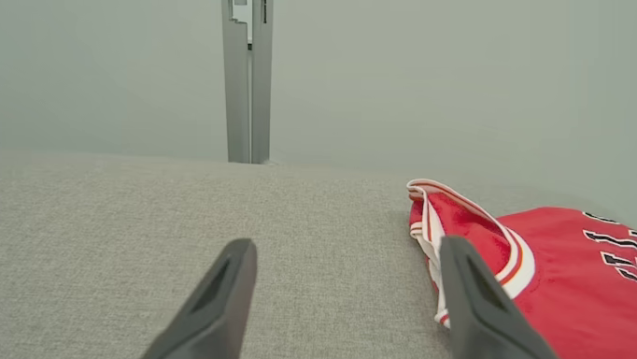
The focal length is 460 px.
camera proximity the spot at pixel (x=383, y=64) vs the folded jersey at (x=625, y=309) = The folded jersey at (x=625, y=309)
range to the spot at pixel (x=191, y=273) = 30.9 cm
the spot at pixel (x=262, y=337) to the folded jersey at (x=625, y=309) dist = 22.4 cm
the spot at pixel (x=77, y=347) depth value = 24.8 cm
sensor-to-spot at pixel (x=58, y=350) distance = 24.6 cm
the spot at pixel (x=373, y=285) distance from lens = 31.3 cm
